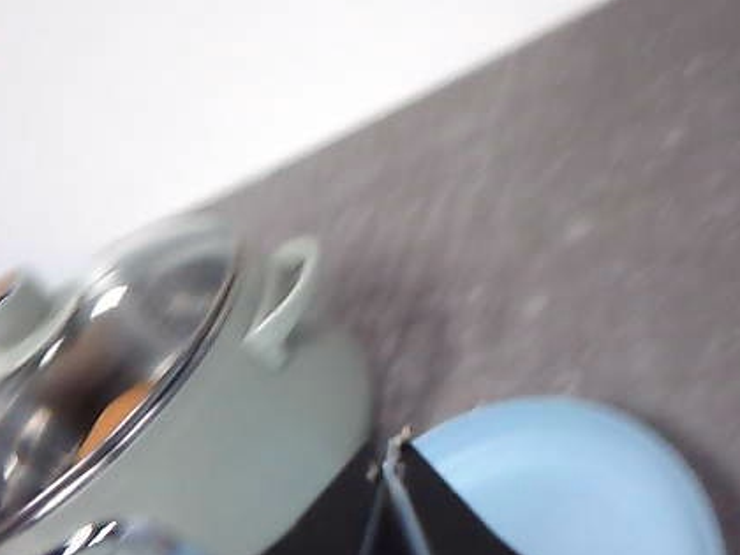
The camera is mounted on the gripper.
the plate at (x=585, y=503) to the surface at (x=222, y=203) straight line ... 705 millimetres.
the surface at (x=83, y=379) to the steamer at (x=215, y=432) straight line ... 207 millimetres.
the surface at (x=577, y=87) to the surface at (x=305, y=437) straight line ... 381 millimetres.
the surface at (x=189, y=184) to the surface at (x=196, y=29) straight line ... 207 millimetres.
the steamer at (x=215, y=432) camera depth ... 361 millimetres.
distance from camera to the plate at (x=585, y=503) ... 338 millimetres.
